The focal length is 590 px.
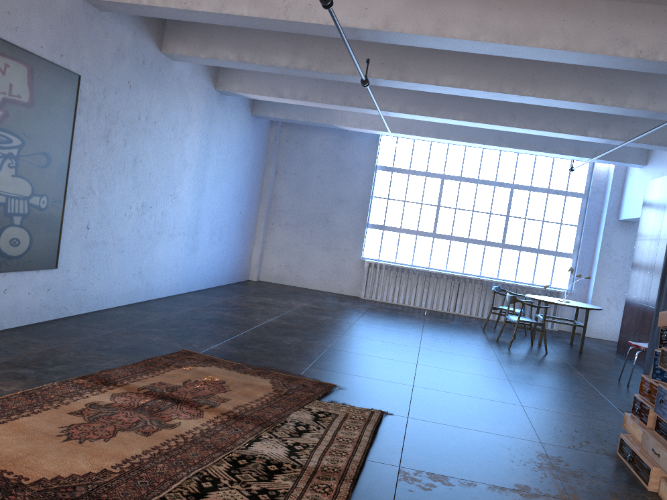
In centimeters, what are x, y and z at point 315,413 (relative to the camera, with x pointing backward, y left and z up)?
(-466, 14, -129)

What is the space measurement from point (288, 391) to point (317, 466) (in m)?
1.50

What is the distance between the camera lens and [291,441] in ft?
13.1

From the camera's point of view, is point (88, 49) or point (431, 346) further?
point (431, 346)

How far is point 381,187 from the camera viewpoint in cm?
1339

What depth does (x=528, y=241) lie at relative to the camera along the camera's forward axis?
1285 cm

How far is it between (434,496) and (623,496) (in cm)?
140

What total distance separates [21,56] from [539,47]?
15.9 ft

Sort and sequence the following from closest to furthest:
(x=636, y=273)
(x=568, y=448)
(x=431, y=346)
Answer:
(x=568, y=448) < (x=431, y=346) < (x=636, y=273)

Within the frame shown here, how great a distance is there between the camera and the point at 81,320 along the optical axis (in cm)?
689

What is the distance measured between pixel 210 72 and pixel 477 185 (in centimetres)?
624

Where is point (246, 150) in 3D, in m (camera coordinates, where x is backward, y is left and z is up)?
(-12.12, 1.76, 2.01)

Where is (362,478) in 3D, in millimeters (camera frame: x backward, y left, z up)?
(-3597, -182, -1397)

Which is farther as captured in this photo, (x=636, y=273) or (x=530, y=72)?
(x=636, y=273)

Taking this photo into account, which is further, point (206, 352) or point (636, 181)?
point (636, 181)

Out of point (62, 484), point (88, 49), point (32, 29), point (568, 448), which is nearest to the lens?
point (62, 484)

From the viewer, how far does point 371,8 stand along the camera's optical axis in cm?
589

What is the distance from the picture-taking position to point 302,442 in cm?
399

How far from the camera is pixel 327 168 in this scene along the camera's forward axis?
531 inches

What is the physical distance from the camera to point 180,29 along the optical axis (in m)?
8.17

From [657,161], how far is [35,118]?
9.62 m

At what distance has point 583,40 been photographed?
218 inches

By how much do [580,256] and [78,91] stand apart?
10200 mm
